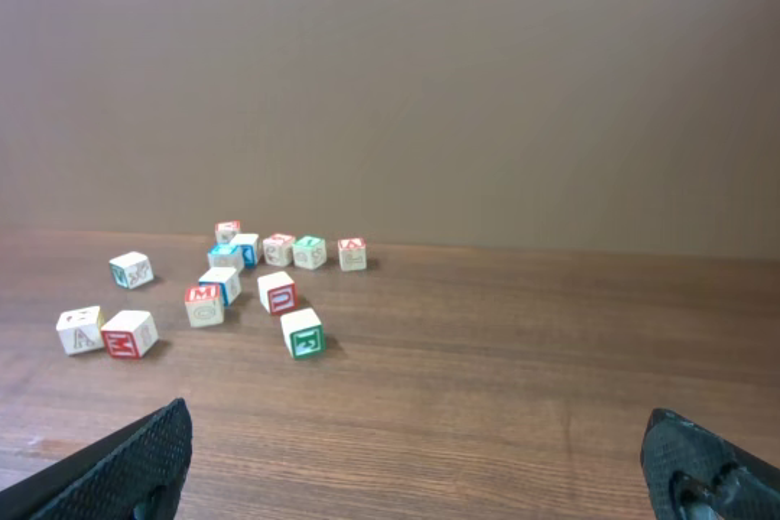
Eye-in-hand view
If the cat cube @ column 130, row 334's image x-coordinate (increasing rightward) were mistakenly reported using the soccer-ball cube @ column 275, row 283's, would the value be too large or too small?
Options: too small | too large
too large
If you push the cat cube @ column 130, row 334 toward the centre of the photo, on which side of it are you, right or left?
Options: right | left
left
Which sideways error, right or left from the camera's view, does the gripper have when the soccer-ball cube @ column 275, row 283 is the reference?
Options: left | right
right
